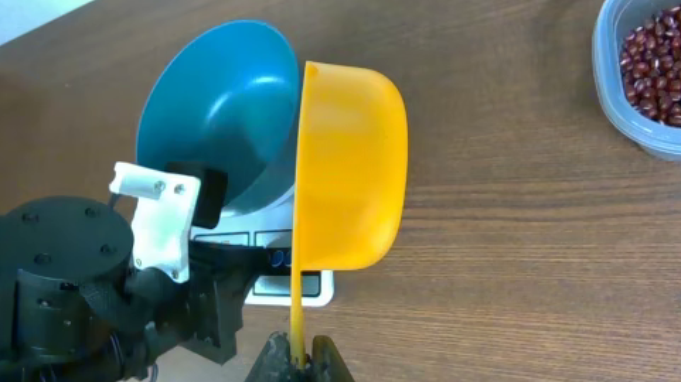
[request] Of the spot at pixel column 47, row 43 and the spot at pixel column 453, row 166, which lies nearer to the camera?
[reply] The spot at pixel column 453, row 166.
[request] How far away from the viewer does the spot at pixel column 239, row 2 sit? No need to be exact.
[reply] 55cm.
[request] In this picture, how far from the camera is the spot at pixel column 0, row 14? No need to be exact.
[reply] 79cm.
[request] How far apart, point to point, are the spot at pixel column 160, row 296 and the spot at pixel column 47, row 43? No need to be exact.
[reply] 73cm.
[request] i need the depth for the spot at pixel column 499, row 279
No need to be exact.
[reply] 33cm.
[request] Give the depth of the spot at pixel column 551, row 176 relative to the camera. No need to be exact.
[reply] 33cm.
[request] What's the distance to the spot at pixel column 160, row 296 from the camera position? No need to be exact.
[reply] 27cm.
